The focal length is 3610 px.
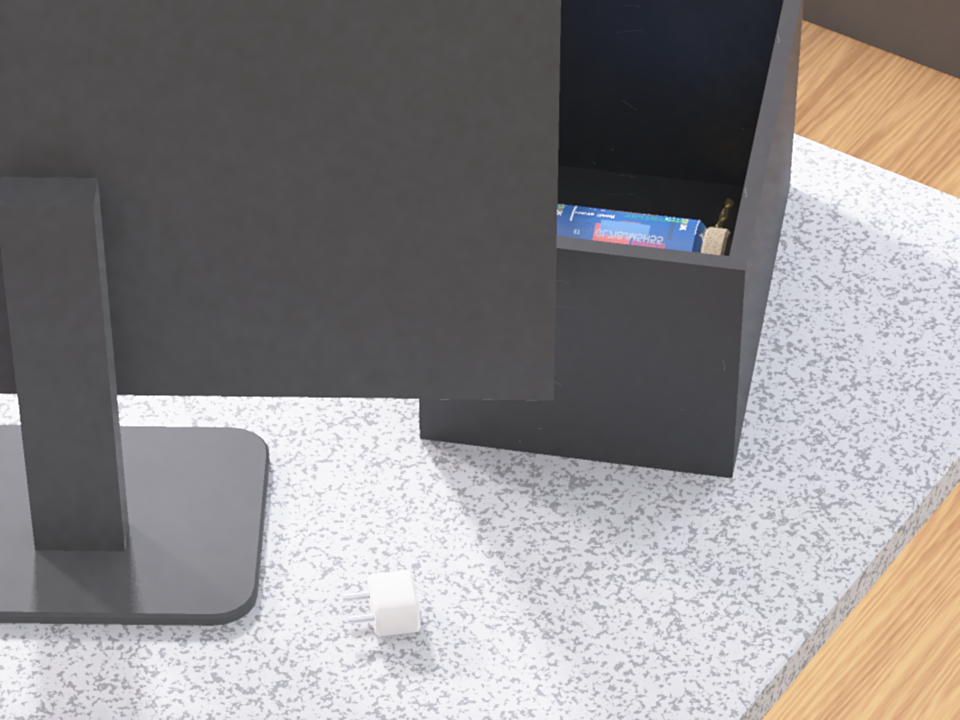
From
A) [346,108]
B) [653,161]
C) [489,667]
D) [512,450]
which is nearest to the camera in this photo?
[346,108]

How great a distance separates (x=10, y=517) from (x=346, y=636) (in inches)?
9.01

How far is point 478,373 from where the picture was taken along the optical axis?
2.131 m

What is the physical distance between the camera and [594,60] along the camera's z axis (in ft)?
7.965

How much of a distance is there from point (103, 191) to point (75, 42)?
0.343 ft

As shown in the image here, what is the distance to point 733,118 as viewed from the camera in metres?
2.438

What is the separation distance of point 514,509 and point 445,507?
0.043 m

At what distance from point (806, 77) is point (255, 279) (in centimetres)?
185.2

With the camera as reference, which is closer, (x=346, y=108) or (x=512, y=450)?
(x=346, y=108)

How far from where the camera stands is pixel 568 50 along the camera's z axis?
242.6 centimetres

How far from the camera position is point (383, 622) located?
7.019 ft

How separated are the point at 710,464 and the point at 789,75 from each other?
0.265 metres

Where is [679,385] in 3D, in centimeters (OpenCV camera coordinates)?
(12.3, 1.6, 221.6)

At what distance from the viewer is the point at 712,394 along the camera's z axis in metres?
2.216

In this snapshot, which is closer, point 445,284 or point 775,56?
point 445,284

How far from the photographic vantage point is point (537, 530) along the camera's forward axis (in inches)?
87.55

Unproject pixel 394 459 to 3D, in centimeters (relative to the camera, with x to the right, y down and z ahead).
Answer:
(-5.4, 6.3, 227.2)

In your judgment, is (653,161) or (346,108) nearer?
(346,108)

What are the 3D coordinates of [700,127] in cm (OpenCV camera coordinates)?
(15.0, -15.8, 244.8)

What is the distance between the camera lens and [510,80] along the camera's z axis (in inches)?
78.26

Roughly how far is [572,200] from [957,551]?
971mm

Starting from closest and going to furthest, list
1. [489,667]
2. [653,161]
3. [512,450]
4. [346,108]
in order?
1. [346,108]
2. [489,667]
3. [512,450]
4. [653,161]

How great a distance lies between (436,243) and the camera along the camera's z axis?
2.066 meters
